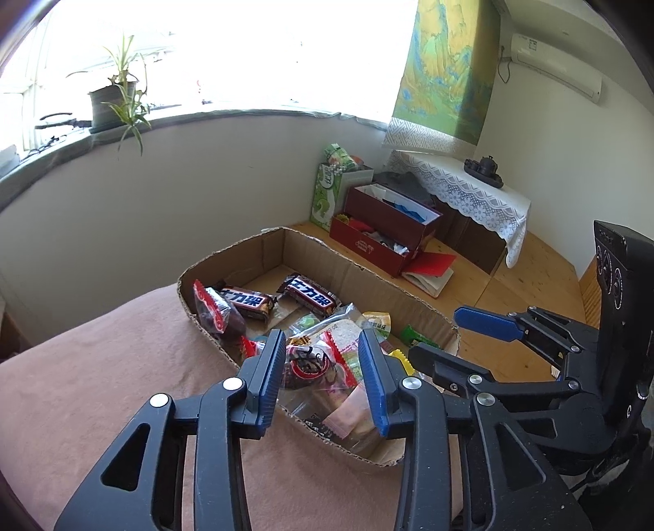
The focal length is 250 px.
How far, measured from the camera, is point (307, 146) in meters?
0.78

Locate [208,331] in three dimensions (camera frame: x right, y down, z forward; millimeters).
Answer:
(-99, 52, 199)

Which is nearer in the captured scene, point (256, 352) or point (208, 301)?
point (256, 352)

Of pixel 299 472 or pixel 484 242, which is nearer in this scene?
pixel 299 472

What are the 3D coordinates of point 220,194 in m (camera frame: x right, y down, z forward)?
(-0.297, -0.226, 0.671)

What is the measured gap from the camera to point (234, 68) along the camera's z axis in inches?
38.54

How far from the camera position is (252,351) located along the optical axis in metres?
0.17

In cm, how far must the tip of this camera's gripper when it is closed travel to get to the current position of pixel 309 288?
16.5

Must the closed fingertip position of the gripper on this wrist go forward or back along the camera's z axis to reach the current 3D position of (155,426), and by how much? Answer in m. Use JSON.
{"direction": "back", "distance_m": 0.079}

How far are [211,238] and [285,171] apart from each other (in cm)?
32.5

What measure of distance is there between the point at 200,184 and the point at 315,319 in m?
0.55

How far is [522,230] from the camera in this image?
0.74m

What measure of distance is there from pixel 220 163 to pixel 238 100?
2.835 ft

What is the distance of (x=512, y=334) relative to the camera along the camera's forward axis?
0.14m

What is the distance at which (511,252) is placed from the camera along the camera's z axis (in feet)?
2.61

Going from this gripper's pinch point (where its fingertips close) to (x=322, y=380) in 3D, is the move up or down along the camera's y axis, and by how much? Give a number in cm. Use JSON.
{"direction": "down", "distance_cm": 5.0}

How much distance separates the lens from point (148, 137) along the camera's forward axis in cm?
42.8

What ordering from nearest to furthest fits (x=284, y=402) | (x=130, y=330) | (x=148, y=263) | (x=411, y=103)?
(x=284, y=402)
(x=130, y=330)
(x=148, y=263)
(x=411, y=103)

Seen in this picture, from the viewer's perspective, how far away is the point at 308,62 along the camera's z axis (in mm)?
1215

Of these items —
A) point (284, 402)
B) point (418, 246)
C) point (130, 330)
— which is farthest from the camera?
point (418, 246)

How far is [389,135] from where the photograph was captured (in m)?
0.96

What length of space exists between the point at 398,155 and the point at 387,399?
3.964ft

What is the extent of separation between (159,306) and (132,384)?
0.11 m

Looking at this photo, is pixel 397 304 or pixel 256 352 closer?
pixel 256 352

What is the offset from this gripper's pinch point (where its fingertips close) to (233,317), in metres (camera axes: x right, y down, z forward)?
(-0.079, 0.007, 0.082)

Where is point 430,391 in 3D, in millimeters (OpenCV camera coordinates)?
(36, 40, 72)

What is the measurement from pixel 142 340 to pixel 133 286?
52.5 centimetres
